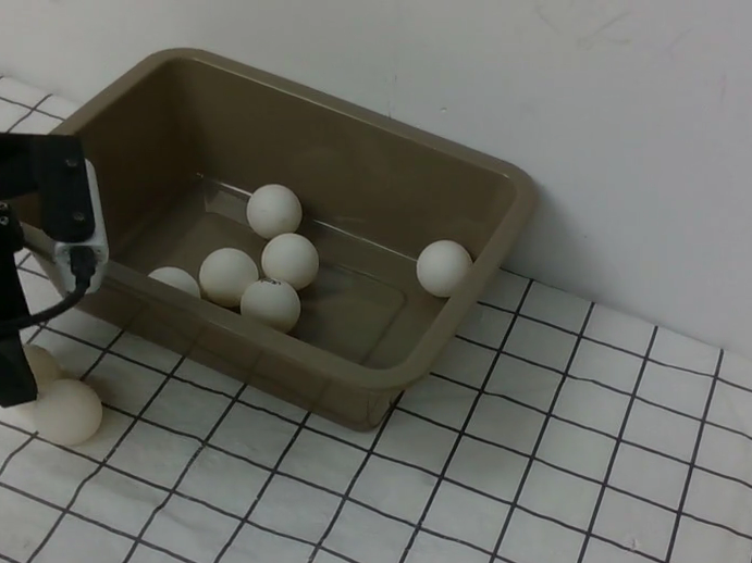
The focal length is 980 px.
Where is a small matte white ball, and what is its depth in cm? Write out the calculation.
Position in the image: (272, 208)
Edges: (247, 211), (301, 211)
Size in the image = 301 - 247 = 54 px
True size ~ 3.9 cm
Distance from the camera = focal length * true size / size in the image = 980 * 3.9 / 54 = 70.8 cm
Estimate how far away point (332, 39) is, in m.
0.669
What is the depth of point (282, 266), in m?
0.677
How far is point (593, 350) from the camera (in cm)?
69.2
